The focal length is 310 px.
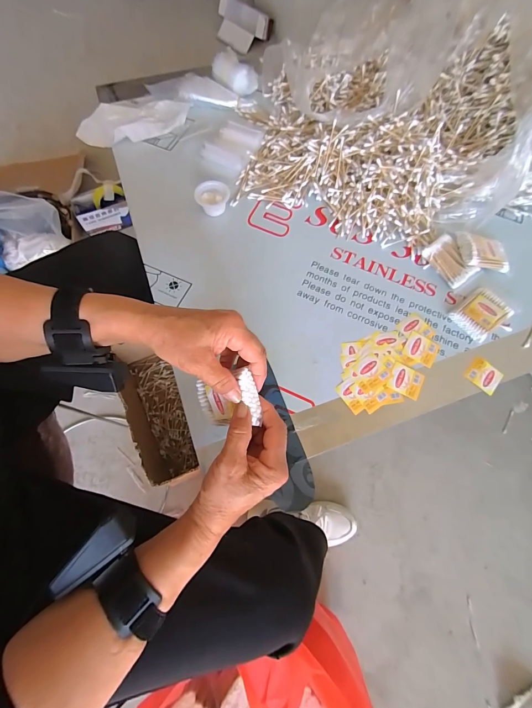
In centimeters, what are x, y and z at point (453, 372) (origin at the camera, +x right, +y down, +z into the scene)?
(25.7, 2.5, 42.4)

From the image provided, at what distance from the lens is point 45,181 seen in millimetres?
1150

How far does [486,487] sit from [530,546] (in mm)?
161

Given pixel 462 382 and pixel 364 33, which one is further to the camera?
pixel 364 33

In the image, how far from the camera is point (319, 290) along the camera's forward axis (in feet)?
1.518

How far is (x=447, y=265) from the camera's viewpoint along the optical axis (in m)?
0.460

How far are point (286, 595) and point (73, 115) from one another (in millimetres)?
1457

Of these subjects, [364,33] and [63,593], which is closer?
[63,593]

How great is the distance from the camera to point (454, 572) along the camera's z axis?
0.730 m

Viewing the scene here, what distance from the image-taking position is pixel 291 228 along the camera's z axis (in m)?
0.502

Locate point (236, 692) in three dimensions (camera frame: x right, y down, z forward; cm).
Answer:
(-4.5, 52.0, 47.5)

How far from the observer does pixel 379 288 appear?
46.7cm

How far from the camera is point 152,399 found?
32.87 inches

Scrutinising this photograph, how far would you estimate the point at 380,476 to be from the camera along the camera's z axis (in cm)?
80.0

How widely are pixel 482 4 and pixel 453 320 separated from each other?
48.1 centimetres

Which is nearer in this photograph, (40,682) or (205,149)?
(40,682)

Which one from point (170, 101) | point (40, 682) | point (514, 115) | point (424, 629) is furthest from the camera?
point (424, 629)

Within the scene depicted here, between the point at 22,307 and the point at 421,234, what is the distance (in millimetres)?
516

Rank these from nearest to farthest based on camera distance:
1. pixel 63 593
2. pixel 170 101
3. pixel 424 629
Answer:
pixel 63 593
pixel 170 101
pixel 424 629

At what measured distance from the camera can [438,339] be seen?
440 mm

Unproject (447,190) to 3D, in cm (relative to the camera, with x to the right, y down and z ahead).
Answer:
(29.5, -26.6, 50.3)

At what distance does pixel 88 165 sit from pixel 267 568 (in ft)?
4.471

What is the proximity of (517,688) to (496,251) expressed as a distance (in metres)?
0.907
